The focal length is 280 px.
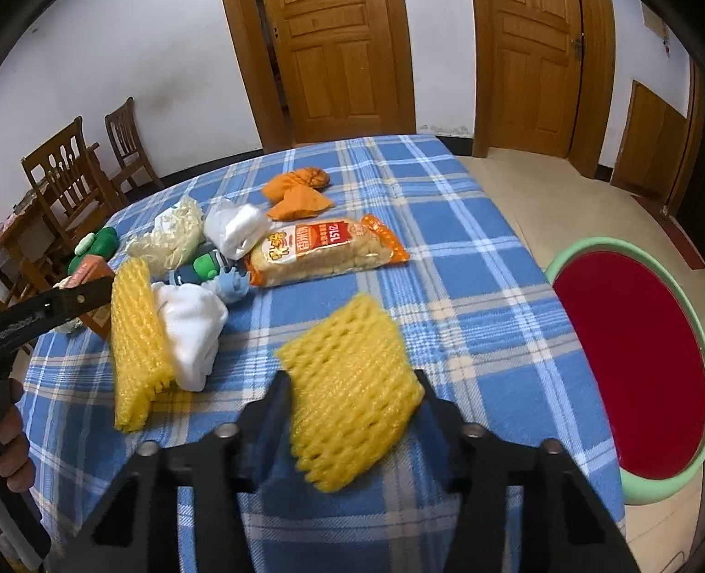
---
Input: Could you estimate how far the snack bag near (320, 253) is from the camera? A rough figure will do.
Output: 17cm.
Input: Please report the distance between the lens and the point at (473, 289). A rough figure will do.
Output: 16cm.
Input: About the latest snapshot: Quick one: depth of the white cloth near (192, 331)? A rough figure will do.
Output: 12cm.
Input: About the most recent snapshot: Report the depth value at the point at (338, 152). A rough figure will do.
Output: 32cm.
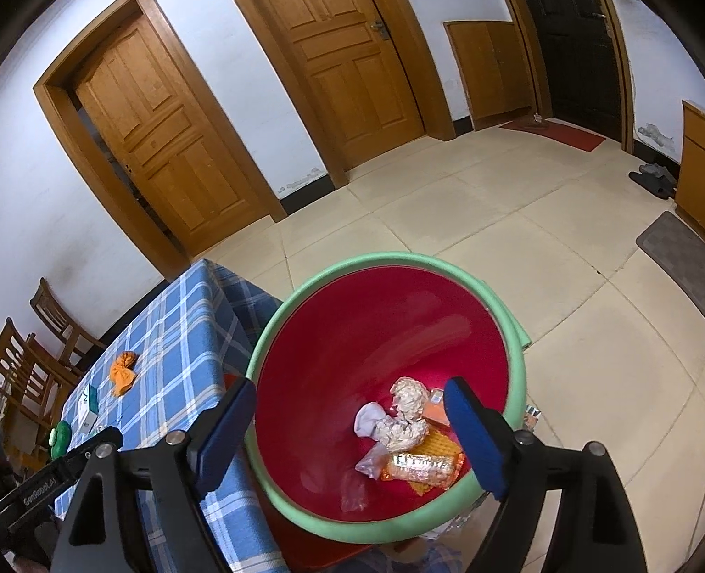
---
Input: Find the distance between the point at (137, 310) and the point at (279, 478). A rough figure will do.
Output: 224cm.
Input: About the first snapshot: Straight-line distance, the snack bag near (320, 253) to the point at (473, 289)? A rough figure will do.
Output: 9cm.
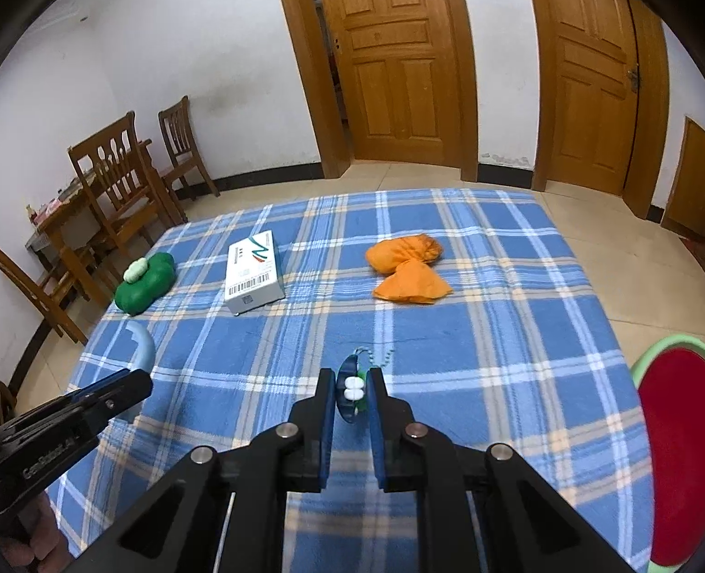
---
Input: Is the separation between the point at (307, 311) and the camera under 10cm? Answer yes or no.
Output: No.
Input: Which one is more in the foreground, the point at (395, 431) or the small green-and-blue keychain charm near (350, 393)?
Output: The point at (395, 431).
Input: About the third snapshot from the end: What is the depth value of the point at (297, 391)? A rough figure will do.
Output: 11cm.
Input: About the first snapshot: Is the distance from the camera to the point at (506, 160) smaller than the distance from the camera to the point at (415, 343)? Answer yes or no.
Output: No.
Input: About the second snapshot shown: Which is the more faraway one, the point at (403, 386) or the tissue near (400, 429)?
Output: The point at (403, 386).
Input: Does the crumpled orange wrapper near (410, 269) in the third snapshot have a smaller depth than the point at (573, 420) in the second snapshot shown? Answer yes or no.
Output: Yes.
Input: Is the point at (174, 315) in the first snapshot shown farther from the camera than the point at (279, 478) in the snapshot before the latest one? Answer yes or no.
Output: No.
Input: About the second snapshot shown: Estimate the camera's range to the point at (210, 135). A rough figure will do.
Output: 145cm.
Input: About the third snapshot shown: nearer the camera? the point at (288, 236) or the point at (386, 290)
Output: The point at (386, 290).
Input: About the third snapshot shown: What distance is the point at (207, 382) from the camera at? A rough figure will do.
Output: 18cm.
